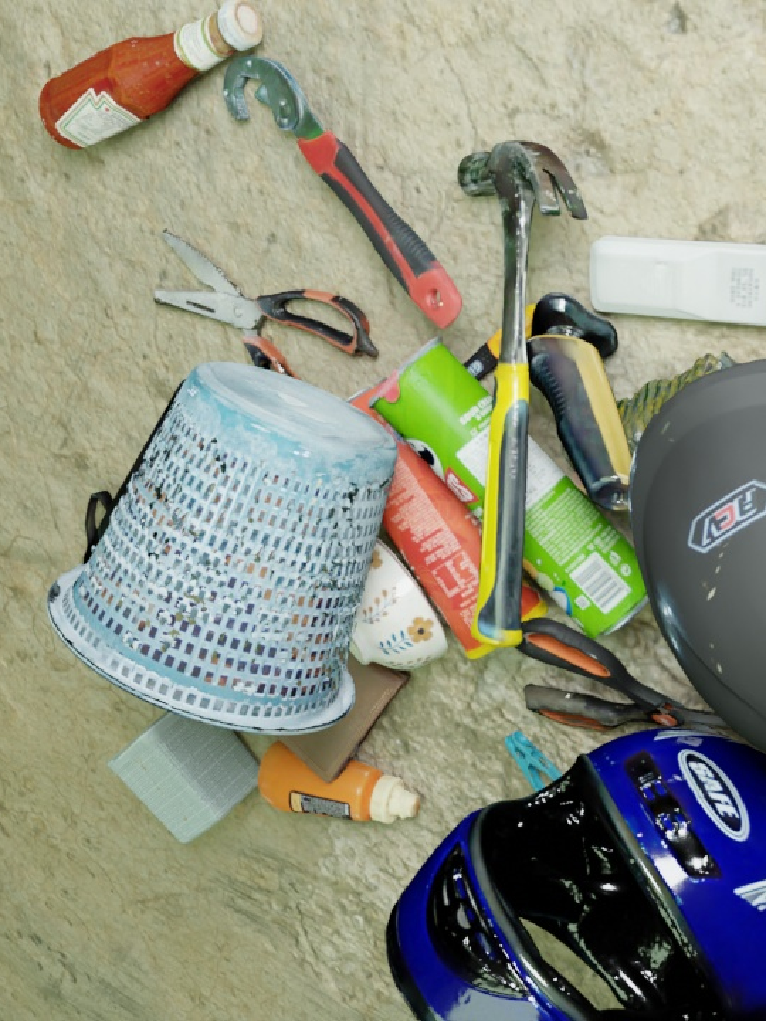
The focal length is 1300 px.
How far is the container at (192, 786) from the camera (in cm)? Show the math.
Edges: (148, 727), (227, 814)
Real size across the view ≈ 11.3 cm
Size in pixels = √((227 − 148)² + (814 − 727)²) = 118 px
Distance from the camera = focal length × real size / size in pixels = 1300 × 11.3 / 118 = 124.5 cm
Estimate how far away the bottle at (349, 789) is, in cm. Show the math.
Edges: (258, 771), (419, 810)
Real size across the view ≈ 14.8 cm
Size in pixels = √((419 − 258)² + (810 − 771)²) = 166 px
Distance from the camera = focal length × real size / size in pixels = 1300 × 14.8 / 166 = 115.9 cm
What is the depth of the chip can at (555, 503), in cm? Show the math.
Edges: (395, 370), (638, 614)
Real size across the view ≈ 24.3 cm
Size in pixels = √((638 − 395)² + (614 − 370)²) = 344 px
Distance from the camera = focal length × real size / size in pixels = 1300 × 24.3 / 344 = 91.8 cm
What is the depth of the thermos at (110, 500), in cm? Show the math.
Edges: (178, 385), (82, 559)
Real size across the view ≈ 17.4 cm
Size in pixels = √((178 − 82)² + (559 − 385)²) = 199 px
Distance from the camera = focal length × real size / size in pixels = 1300 × 17.4 / 199 = 113.7 cm
